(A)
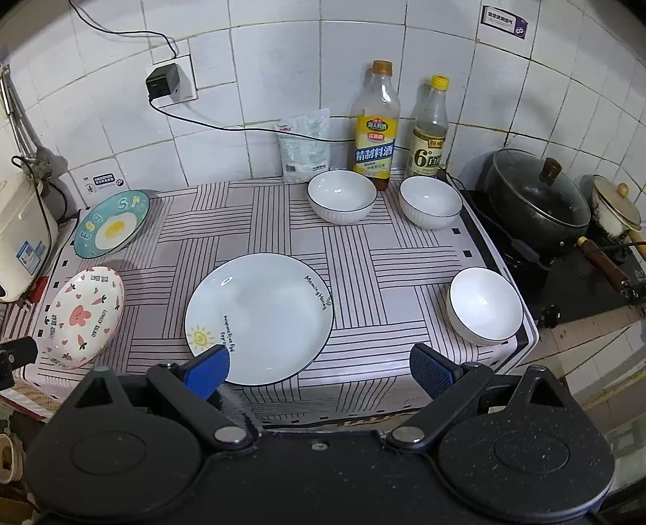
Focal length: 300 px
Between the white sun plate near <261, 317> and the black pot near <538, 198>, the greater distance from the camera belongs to the black pot.
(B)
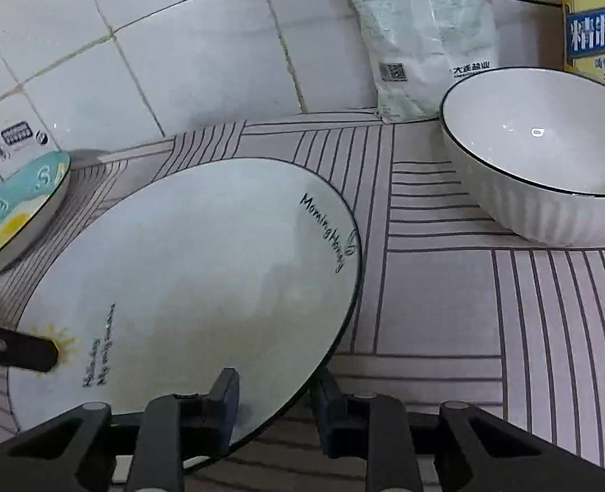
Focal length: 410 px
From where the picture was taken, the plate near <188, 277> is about 0.22 m away.
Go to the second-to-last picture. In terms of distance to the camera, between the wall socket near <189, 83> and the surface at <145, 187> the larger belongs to the surface at <145, 187>.
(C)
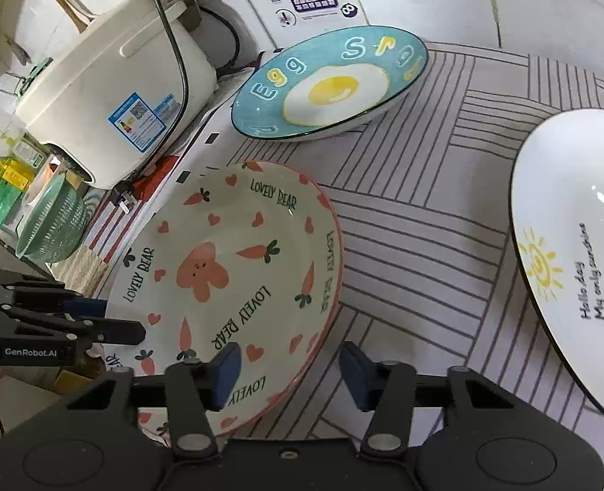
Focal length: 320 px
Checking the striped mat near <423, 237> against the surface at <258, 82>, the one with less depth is the striped mat near <423, 237>.
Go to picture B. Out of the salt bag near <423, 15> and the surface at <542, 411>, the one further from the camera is the salt bag near <423, 15>.
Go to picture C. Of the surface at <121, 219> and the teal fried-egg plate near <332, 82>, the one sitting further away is the surface at <121, 219>.
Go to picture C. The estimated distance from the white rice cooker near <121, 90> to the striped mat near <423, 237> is 0.35 m.
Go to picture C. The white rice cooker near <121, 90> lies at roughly 0.30 m from the camera.
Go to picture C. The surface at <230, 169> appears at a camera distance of 0.24 m.
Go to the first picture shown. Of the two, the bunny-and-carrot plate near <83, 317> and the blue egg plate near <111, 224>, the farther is the blue egg plate.
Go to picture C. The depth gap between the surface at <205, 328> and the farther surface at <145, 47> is 0.09 m.
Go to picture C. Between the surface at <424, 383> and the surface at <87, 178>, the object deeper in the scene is the surface at <87, 178>.
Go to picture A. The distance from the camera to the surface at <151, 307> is 0.43 m.
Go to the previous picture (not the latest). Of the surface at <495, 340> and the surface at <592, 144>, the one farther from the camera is the surface at <592, 144>.
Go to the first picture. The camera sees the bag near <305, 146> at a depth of 0.54 m.
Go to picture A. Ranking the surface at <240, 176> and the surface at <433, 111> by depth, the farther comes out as the surface at <240, 176>.
